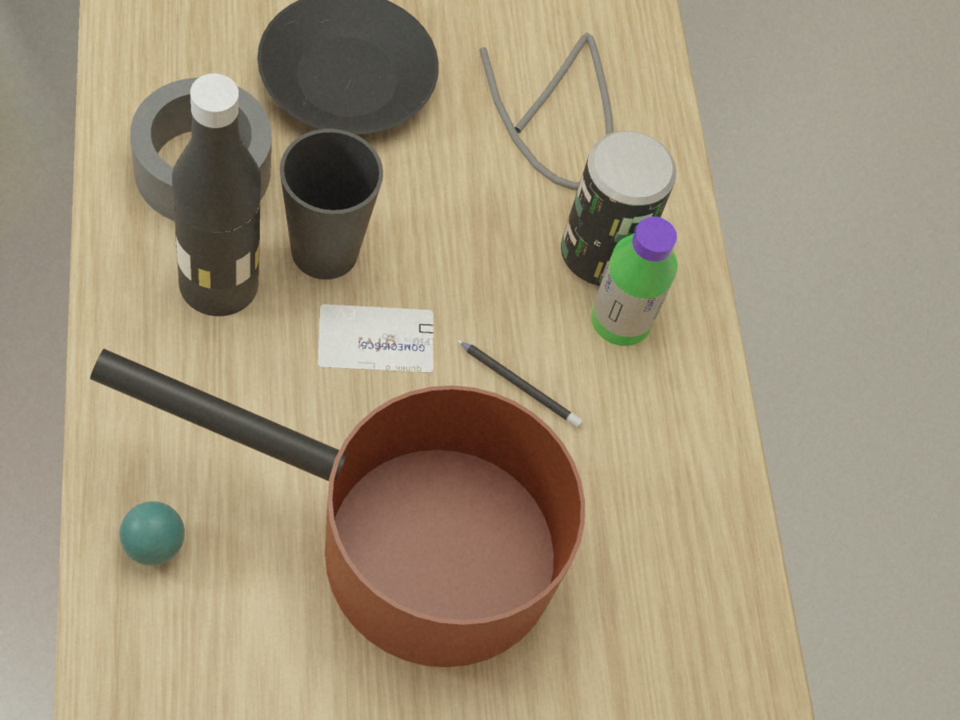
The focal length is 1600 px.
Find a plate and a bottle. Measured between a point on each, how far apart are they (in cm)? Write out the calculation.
Plate: at (348, 64), depth ~ 132.2 cm
Bottle: at (217, 205), depth ~ 107.3 cm
Gap in the image plane ~ 15.6 cm
Depth gap = 132.2 - 107.3 = 24.9 cm
Straight-line distance = sqrt(gap in the image plane**2 + depth gap**2) = sqrt(15.6**2 + 24.9**2) = 29.4 cm
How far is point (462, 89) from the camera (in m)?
1.331
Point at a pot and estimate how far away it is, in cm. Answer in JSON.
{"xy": [419, 510], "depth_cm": 113.9}
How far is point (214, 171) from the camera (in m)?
1.055
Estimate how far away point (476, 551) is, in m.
1.130
